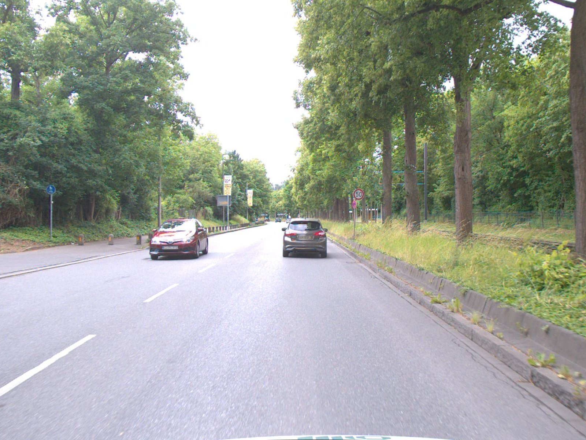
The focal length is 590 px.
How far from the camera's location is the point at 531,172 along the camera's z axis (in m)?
47.4

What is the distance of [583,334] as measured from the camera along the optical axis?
589 centimetres

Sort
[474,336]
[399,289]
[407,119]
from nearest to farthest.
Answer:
1. [474,336]
2. [399,289]
3. [407,119]

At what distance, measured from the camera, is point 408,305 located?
10.8 meters

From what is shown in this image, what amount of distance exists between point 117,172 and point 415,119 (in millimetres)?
19175

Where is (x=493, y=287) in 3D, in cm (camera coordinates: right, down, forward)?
(336, 108, 983)

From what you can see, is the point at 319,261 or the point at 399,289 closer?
the point at 399,289

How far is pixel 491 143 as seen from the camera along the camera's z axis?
54.5 metres

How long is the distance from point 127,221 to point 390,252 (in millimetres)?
29850

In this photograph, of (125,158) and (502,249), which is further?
(125,158)

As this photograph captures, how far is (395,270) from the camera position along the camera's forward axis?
49.6ft

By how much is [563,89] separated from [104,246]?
29824mm

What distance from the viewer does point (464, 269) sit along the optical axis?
445 inches

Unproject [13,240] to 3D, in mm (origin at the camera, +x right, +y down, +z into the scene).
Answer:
(-12619, 897, 27190)

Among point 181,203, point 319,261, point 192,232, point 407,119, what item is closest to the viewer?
point 319,261

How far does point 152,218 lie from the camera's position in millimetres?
53744

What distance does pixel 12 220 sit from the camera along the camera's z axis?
29.1 metres

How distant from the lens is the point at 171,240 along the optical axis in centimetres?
2248

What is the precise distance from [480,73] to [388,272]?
5.40m

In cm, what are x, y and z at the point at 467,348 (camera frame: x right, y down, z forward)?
(214, 150, 719)

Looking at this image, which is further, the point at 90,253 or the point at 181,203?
the point at 181,203

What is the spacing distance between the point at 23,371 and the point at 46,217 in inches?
1141

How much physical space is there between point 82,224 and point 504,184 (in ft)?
111
